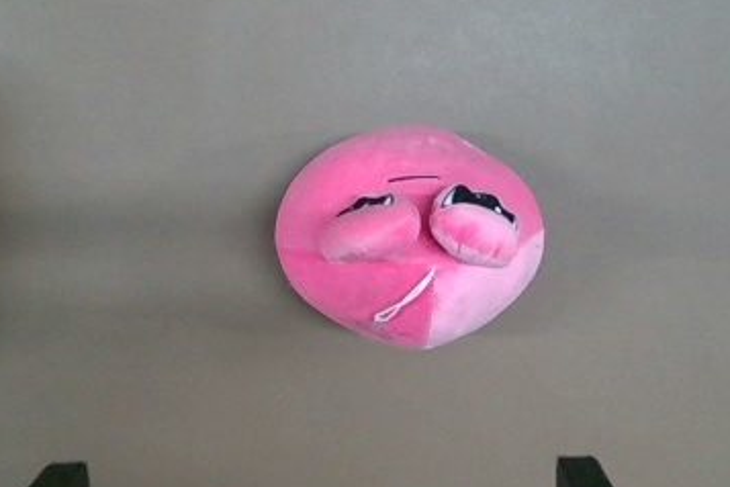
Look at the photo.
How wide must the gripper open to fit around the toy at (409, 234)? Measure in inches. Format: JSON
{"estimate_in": 6.7}
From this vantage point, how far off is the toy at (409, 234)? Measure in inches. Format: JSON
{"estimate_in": 17.8}
